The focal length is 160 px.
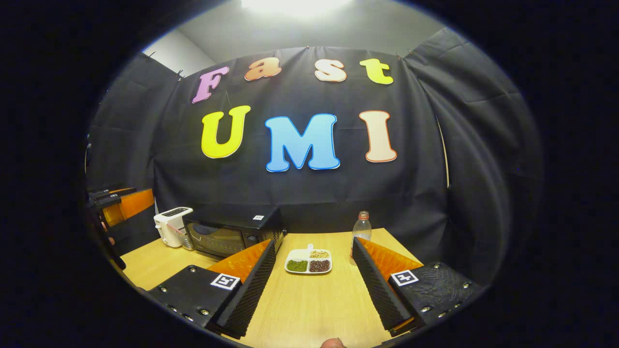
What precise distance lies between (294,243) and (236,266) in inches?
23.50

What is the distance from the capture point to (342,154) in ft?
2.335

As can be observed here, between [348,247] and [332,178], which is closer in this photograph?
[348,247]

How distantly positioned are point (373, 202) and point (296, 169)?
1.354ft

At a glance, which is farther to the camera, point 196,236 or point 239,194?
point 239,194

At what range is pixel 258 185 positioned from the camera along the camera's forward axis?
730 mm

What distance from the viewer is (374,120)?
69.8 cm

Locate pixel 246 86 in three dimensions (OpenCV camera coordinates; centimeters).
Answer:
(-39.6, -64.0, 73.8)

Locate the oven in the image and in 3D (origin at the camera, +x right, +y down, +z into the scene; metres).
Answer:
(232, 237), at (-0.246, 0.211, 0.408)

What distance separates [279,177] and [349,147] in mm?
371

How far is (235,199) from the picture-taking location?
0.735 meters

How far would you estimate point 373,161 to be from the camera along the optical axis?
701 millimetres

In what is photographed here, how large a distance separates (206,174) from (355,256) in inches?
34.96

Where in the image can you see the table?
(309,309)

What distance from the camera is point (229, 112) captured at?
2.395ft

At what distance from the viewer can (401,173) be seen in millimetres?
693

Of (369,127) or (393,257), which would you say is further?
(369,127)

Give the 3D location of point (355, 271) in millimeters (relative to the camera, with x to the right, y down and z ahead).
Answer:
(140, 335, 388)

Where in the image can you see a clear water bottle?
[361,227]

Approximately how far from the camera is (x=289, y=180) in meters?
0.724
